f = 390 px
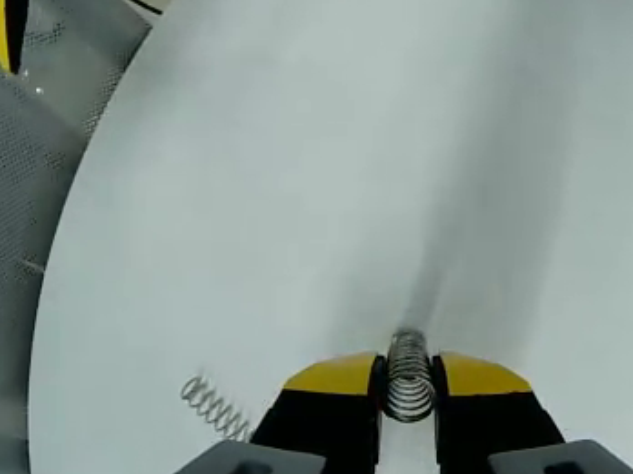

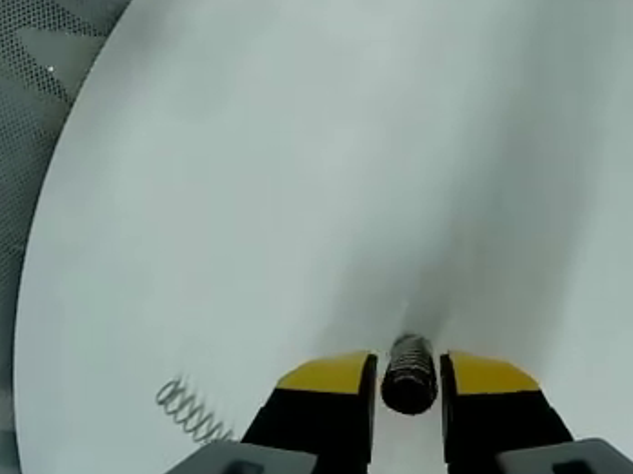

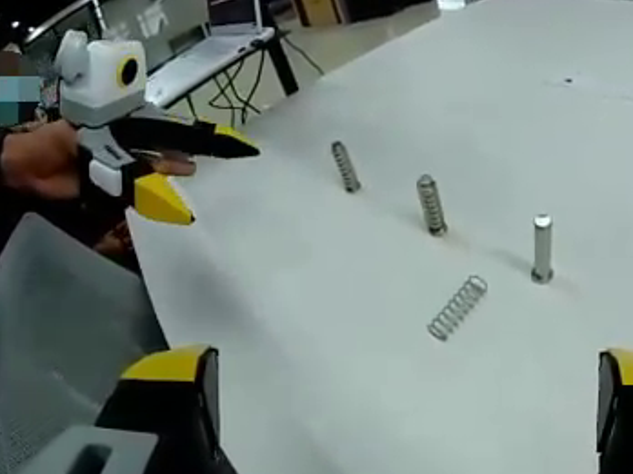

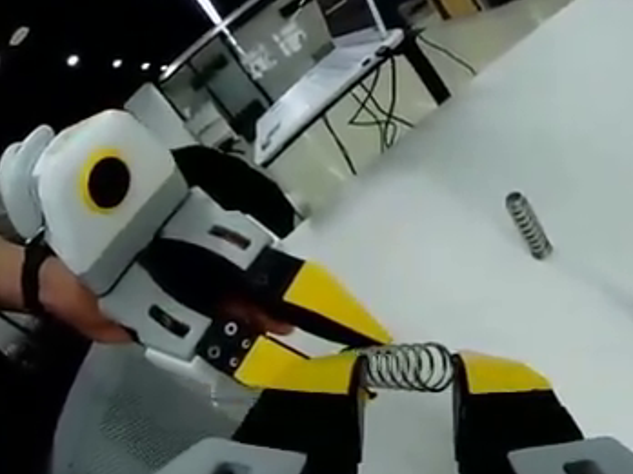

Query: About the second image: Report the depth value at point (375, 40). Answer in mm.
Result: 171
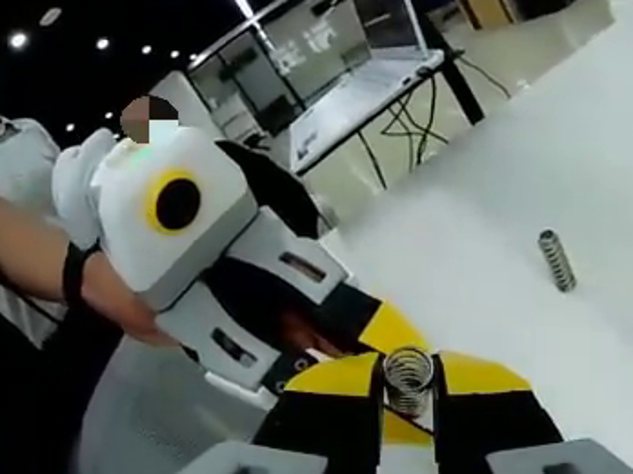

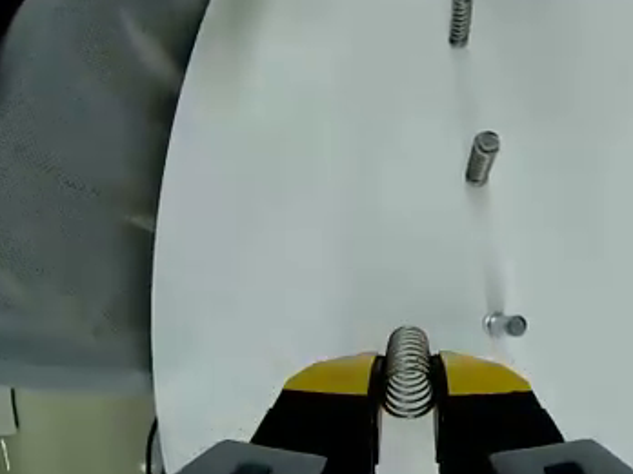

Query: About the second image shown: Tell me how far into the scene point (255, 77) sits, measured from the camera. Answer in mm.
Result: 184
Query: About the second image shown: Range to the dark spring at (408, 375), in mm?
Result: 103
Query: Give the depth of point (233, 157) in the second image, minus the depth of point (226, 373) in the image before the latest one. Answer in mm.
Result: 27
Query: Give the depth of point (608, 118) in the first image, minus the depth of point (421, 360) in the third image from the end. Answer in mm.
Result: 61
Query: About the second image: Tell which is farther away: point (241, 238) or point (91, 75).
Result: point (91, 75)
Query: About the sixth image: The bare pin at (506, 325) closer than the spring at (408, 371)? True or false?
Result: false
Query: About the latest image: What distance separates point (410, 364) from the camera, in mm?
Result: 113
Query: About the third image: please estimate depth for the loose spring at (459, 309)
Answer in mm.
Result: 263
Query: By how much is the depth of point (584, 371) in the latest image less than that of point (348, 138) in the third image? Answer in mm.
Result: 315
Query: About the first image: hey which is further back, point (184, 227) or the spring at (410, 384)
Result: point (184, 227)
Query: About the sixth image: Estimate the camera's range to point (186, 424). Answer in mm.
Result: 265
